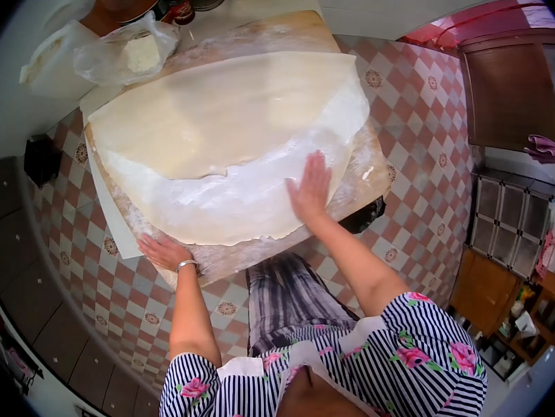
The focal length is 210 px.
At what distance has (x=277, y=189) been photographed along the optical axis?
52.5cm

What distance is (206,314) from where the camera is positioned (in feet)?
1.374

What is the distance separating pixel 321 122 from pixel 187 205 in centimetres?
39.4

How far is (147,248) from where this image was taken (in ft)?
1.647

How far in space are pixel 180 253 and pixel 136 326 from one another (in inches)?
52.40

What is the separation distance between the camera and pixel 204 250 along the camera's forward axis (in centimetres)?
54.6

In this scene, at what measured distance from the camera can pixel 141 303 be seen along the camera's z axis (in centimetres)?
117.4

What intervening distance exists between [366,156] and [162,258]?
62.2cm

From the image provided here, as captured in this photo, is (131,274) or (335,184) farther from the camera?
(131,274)

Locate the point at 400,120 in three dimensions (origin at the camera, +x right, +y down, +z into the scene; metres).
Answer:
(0.795, -0.564, 1.127)

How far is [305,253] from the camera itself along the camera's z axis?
113.2cm

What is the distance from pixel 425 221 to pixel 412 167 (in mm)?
487

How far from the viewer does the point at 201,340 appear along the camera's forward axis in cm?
33.0

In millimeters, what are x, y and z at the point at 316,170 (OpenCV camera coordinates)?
(95, -91, 508)

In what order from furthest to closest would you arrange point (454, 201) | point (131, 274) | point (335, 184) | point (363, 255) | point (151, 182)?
point (454, 201), point (131, 274), point (335, 184), point (151, 182), point (363, 255)

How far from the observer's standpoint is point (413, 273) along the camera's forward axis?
1554 mm

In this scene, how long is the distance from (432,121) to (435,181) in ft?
1.538

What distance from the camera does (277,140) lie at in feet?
1.615

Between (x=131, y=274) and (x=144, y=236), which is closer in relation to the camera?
(x=144, y=236)

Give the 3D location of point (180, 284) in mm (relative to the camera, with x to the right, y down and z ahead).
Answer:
(-232, 185, 451)

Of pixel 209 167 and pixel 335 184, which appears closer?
pixel 209 167

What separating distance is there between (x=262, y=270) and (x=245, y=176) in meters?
0.466

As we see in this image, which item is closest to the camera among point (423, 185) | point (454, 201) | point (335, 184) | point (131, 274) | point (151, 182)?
point (151, 182)
